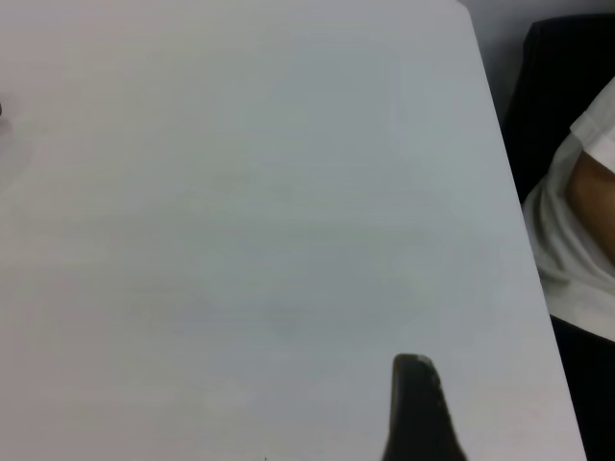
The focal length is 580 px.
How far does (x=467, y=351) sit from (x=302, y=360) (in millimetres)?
141

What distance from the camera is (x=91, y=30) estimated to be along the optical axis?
65.6 centimetres

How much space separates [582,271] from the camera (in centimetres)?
74.5

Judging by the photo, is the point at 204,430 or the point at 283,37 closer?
the point at 204,430

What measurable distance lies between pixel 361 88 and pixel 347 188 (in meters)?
0.137

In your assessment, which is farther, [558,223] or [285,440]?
[558,223]

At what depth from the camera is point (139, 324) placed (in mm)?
486

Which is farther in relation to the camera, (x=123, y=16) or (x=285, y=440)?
(x=123, y=16)

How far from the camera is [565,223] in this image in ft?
2.473

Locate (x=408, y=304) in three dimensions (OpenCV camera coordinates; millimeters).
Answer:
(94, 61, 516)

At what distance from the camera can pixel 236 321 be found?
0.495 metres

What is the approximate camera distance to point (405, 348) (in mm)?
495

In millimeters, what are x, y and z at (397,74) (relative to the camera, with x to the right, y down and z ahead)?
(107, -182, 662)

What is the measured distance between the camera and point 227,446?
44.4 cm

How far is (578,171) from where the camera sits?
28.73 inches

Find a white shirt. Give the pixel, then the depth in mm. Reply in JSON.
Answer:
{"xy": [577, 241], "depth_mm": 742}

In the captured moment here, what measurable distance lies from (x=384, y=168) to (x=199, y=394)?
11.23 inches

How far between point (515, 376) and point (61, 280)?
1.279ft
